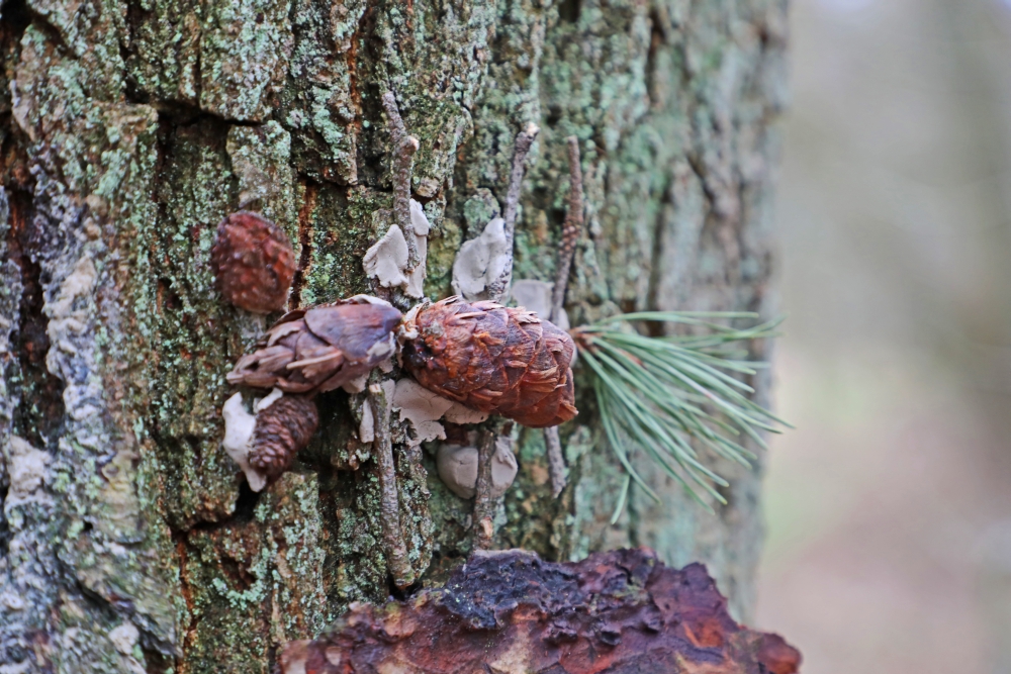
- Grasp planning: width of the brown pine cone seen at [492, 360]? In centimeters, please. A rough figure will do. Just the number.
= 3
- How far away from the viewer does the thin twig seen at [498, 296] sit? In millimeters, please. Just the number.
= 230
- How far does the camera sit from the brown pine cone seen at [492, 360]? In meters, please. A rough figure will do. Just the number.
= 0.20
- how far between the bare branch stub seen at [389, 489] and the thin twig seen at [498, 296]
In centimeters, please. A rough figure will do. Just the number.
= 6
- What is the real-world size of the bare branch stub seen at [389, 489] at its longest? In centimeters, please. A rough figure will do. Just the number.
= 5
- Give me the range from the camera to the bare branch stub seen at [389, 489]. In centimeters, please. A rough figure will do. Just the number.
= 21
